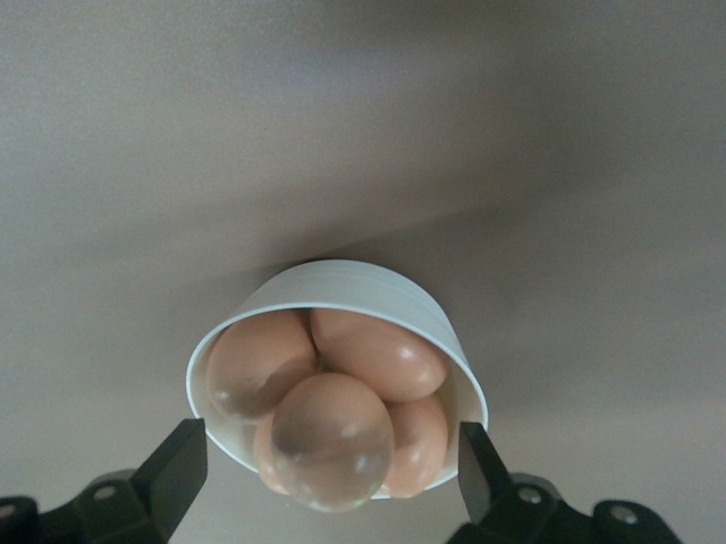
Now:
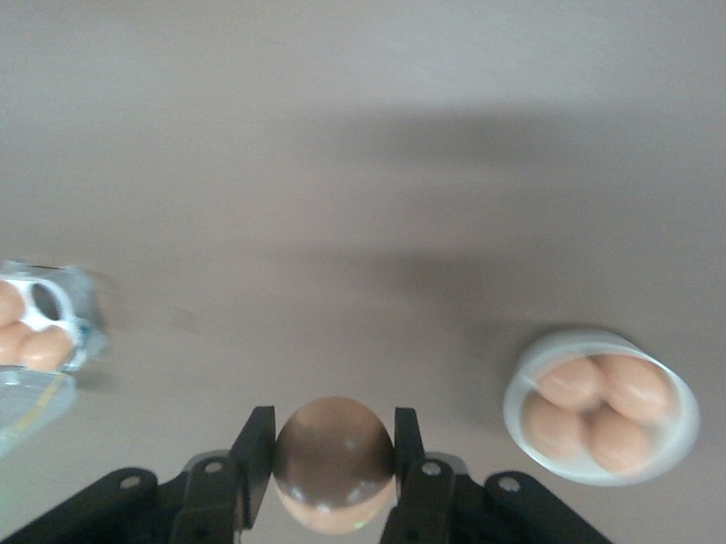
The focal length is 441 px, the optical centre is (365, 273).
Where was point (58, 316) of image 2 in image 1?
out of view
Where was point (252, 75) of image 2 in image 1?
out of view
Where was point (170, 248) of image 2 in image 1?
out of view
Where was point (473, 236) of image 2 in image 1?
[35, 186]
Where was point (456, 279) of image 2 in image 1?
[75, 262]
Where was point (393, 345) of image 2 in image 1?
[87, 376]
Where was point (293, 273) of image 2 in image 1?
out of view
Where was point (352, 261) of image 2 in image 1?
out of view
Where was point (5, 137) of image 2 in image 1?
out of view
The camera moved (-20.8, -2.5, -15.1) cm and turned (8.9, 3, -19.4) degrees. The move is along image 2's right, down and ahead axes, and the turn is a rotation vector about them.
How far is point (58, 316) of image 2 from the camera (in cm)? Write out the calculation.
In image 1: out of view, so can't triangulate
Estimated depth: about 41.7 cm
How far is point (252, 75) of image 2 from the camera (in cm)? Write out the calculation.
In image 1: out of view, so can't triangulate
Estimated depth: about 31.7 cm
